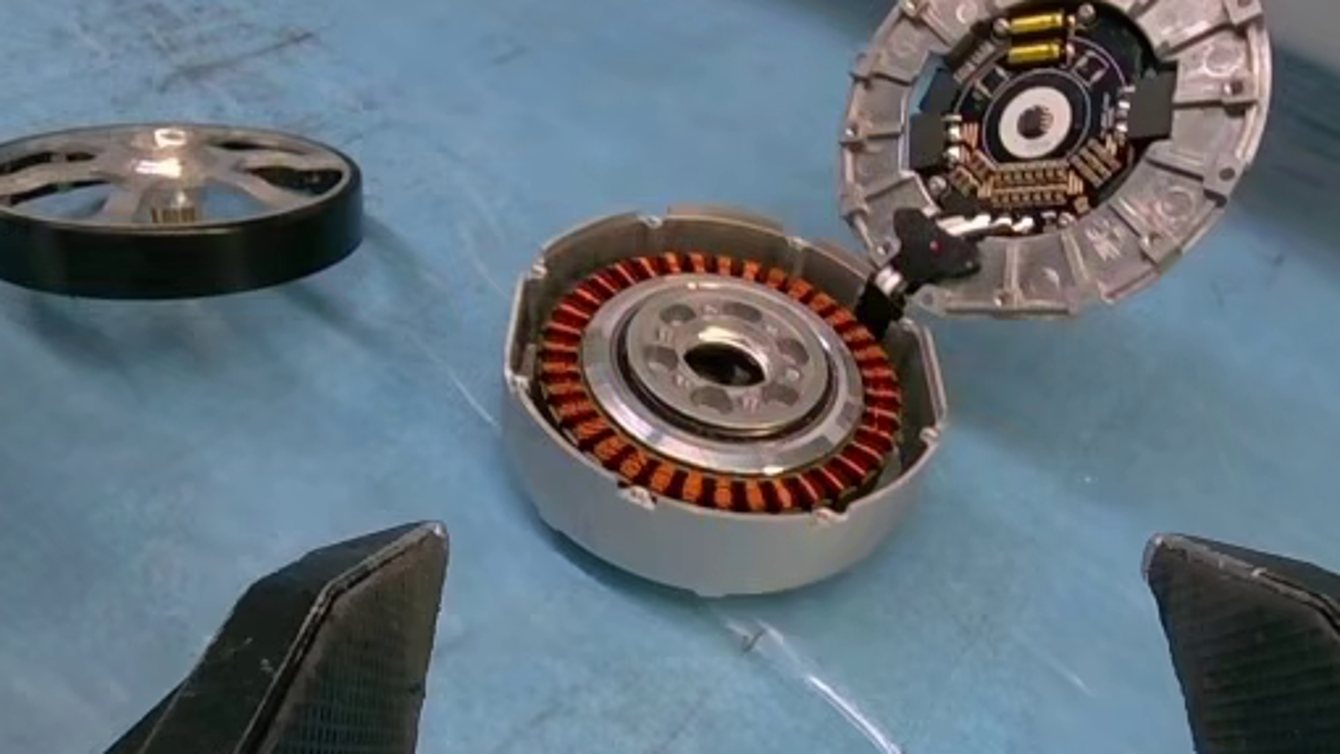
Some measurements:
**What width must the gripper clear to close on the copper-wound round metal motor housing at (760, 510) in cm? Leave out the unit.**
8.7

**Estimate the distance between the camera and the copper-wound round metal motor housing at (760, 510). Use cm. Leave out the unit.**
19.4

